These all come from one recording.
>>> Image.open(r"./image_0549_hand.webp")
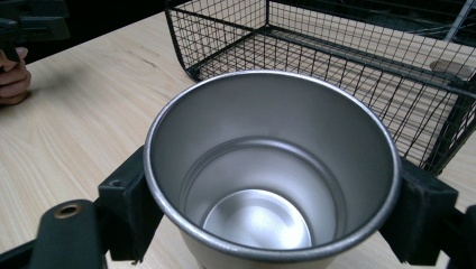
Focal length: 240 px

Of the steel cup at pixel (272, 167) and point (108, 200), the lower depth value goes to point (108, 200).
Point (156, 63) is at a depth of 40.5 centimetres.
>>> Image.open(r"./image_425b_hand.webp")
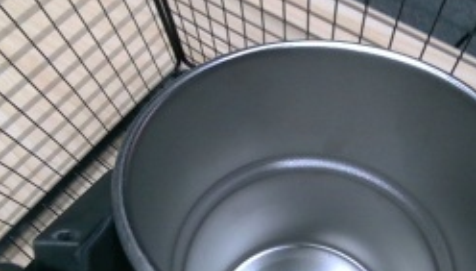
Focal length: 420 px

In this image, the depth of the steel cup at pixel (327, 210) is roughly 11.9 centimetres.
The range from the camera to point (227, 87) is 9.3 centimetres.
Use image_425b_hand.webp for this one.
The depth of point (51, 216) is 25.5 centimetres.
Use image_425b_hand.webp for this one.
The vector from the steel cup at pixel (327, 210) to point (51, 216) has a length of 19.4 centimetres.
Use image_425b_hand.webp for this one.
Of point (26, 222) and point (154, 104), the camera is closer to point (154, 104).
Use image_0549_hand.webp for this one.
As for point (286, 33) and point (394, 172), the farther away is point (286, 33).
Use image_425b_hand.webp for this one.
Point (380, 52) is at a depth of 8.6 centimetres.
